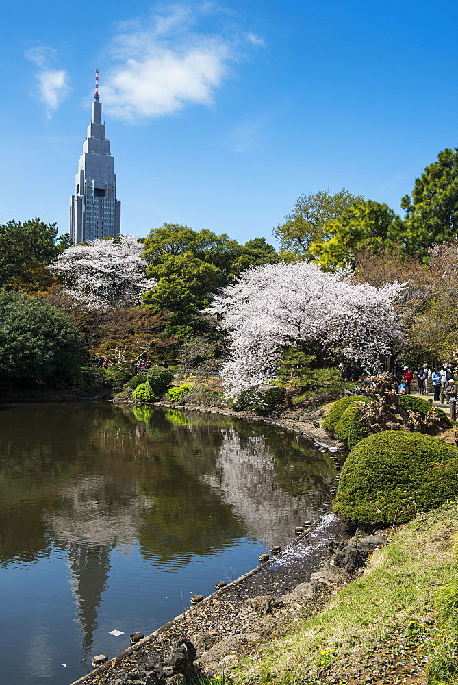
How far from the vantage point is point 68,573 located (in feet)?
24.0

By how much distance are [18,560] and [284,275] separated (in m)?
18.1

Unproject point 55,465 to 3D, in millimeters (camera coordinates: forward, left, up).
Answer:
(13727, 4672, -3315)

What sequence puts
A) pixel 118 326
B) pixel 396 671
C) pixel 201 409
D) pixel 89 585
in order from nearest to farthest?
pixel 396 671
pixel 89 585
pixel 201 409
pixel 118 326

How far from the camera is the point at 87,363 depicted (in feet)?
113

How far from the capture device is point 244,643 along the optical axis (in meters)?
5.00

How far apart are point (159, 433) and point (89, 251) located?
77.6 ft

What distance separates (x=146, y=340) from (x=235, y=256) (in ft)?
36.3

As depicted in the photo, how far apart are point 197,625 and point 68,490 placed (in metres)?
6.60

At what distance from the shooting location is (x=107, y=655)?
5.29 meters

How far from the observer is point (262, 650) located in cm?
465

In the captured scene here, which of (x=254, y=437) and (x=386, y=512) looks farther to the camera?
(x=254, y=437)

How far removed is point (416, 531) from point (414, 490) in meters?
0.92

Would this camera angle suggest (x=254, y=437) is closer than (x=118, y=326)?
Yes

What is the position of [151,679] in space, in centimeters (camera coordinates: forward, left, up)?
(405, 62, -269)

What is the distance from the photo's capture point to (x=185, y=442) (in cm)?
1731

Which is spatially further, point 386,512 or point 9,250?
point 9,250

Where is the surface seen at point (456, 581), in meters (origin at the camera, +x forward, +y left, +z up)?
(4.50, -2.01, -2.11)

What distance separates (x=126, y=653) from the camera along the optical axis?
5.11 meters

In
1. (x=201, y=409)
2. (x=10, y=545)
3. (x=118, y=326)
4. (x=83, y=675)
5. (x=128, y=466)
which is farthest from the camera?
(x=118, y=326)

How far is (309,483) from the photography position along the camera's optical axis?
1205 centimetres

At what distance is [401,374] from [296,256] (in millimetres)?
13668

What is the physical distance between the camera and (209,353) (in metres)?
29.6
